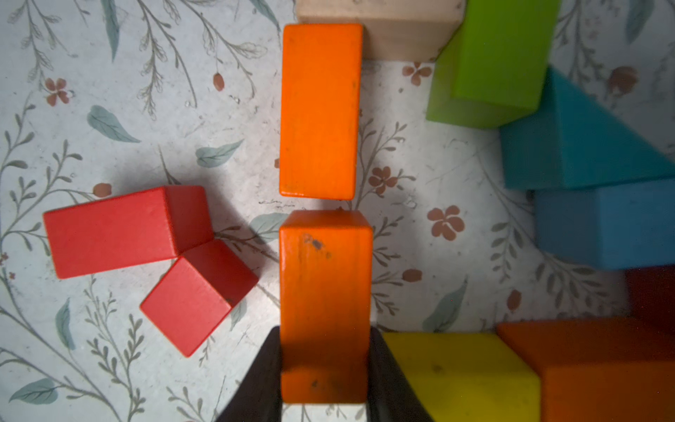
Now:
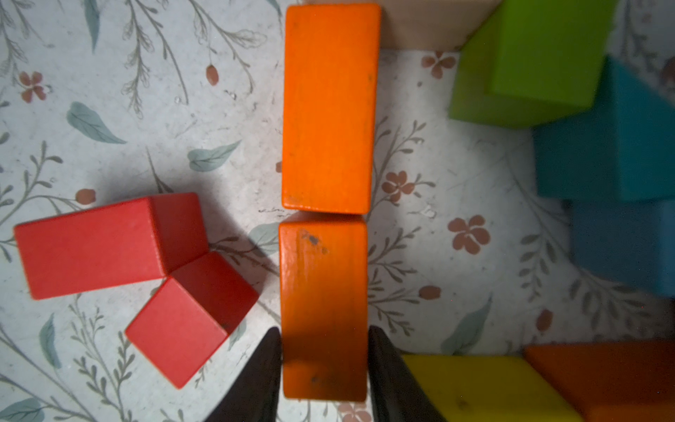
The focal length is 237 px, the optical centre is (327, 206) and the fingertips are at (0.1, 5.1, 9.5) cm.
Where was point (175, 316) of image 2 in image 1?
[185, 291]
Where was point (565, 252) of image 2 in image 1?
[531, 238]
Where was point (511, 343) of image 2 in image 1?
[485, 321]
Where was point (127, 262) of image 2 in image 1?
[143, 244]
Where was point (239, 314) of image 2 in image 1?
[241, 293]
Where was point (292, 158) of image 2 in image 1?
[288, 152]
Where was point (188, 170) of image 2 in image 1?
[196, 166]
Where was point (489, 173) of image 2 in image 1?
[462, 168]
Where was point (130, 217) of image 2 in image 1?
[147, 204]
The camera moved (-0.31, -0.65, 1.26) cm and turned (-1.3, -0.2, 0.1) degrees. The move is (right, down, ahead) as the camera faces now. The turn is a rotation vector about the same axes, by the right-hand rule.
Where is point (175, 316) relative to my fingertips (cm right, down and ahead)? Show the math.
In image 1: (185, 291)
Lens distortion: small
Without the rotation = (185, 291) rotated by (1.3, 0.2, -0.1) degrees = (187, 285)
Shift in y = 285 - 316 = -31 px
Pixels from centre = 285 - 206 = 79 px
Depth = (focal length * move down - pixels from centre * move ahead) / shift = (237 * (-0.65) - 79 * 1.26) / (-31) = (-154.05 - 99.54) / (-31) = -253.59 / (-31) = 8.2 cm
Right of the camera: about -5.2 cm
Down from the camera: about 3.5 cm
From the fingertips = (right, down, depth) - fingertips = (-5.2, 3.5, 8.2) - (0.1, 5.1, 9.5) = (-5.3, -1.6, -1.3) cm
Would closing now pinch that exact spot? no
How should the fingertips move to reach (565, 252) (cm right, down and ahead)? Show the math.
In image 1: (531, 238)
Lens distortion: small
Without the rotation = (531, 238) rotated by (1.3, 0.2, -0.1) degrees = (532, 232)
Shift in x = 532 - 565 = -33 px
Pixels from centre = 532 - 327 = 205 px
Depth = (focal length * move right - pixels from centre * move ahead) / shift = (237 * (-0.31) - 205 * 1.26) / (-33) = (-73.47 - 258.3) / (-33) = -331.77 / (-33) = 10.1 cm
Right of the camera: about 10.2 cm
Down from the camera: about 1.8 cm
From the fingertips = (right, down, depth) - fingertips = (10.2, 1.8, 10.1) - (0.1, 5.1, 9.5) = (10.1, -3.3, 0.6) cm
Would closing now pinch that exact spot? no
